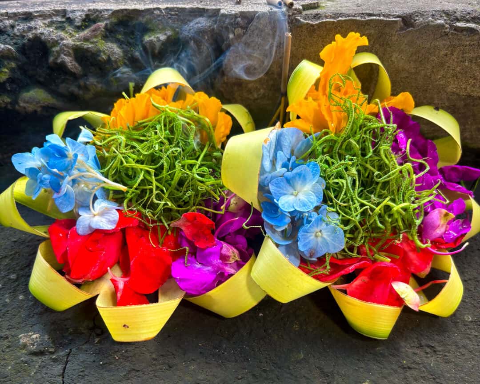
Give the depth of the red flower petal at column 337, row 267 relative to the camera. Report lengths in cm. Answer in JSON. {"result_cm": 38.2}
